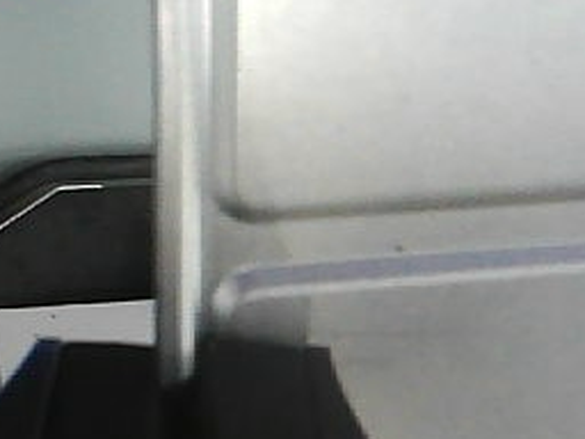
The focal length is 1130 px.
the spot at (x=410, y=88) depth (centimetres): 12.7
distance camera to the spot at (x=366, y=108) (centimetres): 12.6
the spot at (x=12, y=104) depth (from camera) (centimetres): 90.0
the spot at (x=318, y=328) distance from the spot at (x=12, y=104) (centimetres): 81.0
the spot at (x=167, y=83) distance from viewpoint (centimetres): 11.3
the spot at (x=318, y=328) z distance from camera (centimetres): 13.1
